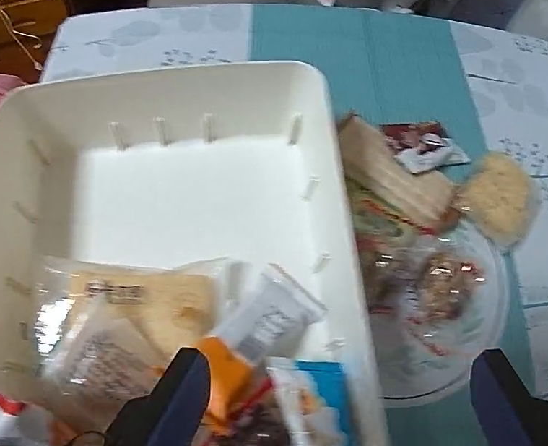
How far away does the spot at pixel (420,365) sit from the point where this was shot? 31.2 cm
The spot at pixel (266,84) — depth? 31.9 cm
From where the camera is, is the spot at pixel (383,45) the more distant one compared to the spot at pixel (122,131)? True or false? True
How far is the spot at pixel (442,145) from where the picture was taken? 36.8 cm
What's the front-to-back distance from the spot at pixel (236,359) to the spot at pixel (286,260), relative to the camera? 8.1 cm
